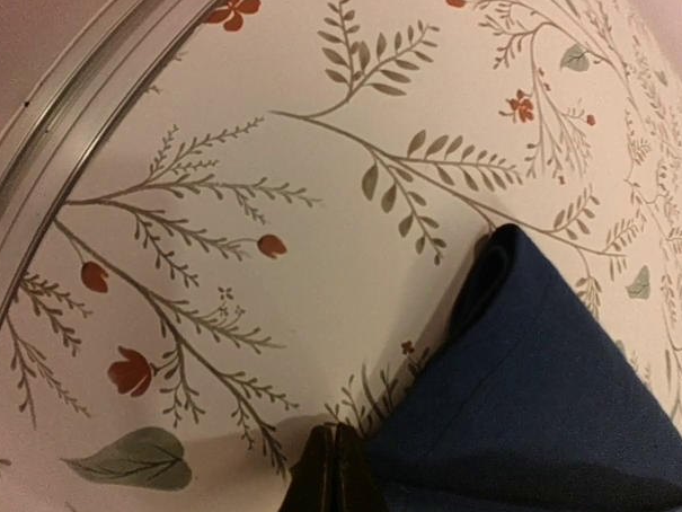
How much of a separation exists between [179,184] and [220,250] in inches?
0.75

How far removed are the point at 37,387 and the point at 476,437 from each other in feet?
0.41

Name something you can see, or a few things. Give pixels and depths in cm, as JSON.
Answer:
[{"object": "metal frame rail", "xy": [76, 126], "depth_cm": 7.6}]

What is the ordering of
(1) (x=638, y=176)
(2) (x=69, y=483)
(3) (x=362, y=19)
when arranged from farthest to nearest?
(1) (x=638, y=176), (3) (x=362, y=19), (2) (x=69, y=483)

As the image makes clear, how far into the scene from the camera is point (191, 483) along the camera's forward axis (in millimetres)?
84

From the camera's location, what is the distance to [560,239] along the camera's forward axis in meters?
0.13

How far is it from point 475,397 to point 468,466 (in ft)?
0.08

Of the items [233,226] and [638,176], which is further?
[638,176]

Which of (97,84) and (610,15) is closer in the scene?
(97,84)

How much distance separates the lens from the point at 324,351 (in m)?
0.10

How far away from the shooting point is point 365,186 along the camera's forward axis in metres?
0.10

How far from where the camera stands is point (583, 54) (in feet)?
0.49

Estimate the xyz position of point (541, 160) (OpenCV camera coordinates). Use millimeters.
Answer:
(77, -36, 130)

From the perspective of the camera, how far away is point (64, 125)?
0.07 metres

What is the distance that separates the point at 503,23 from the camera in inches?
5.02

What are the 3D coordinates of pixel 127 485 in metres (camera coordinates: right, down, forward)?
(-0.055, 0.061, 0.078)

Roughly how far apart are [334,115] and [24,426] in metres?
0.12

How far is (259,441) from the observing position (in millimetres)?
91
